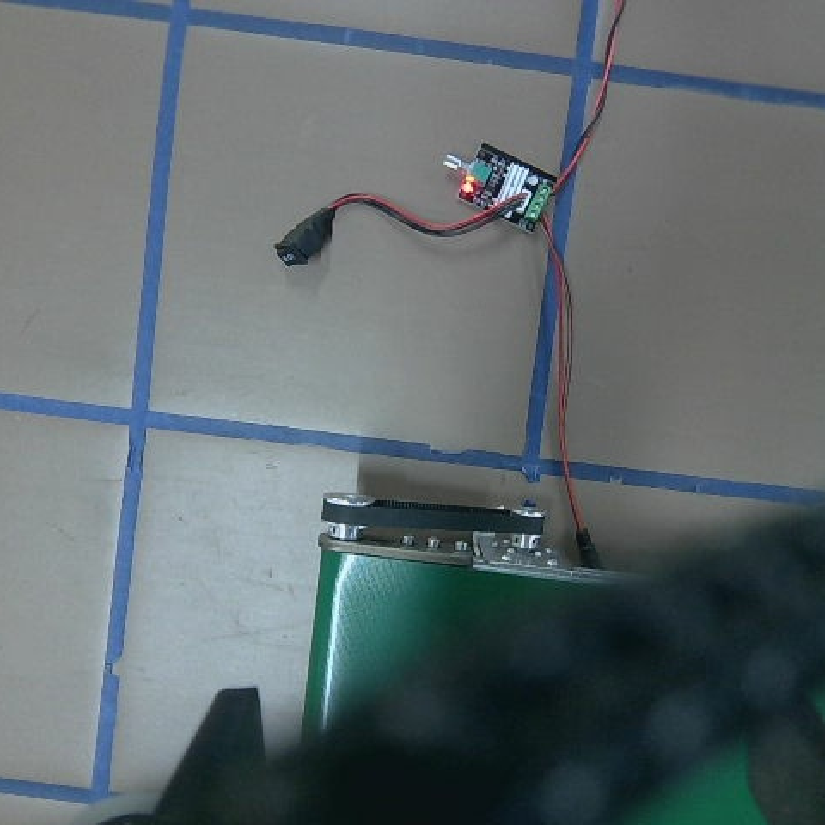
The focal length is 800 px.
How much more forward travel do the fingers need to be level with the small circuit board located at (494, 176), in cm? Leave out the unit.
32.7

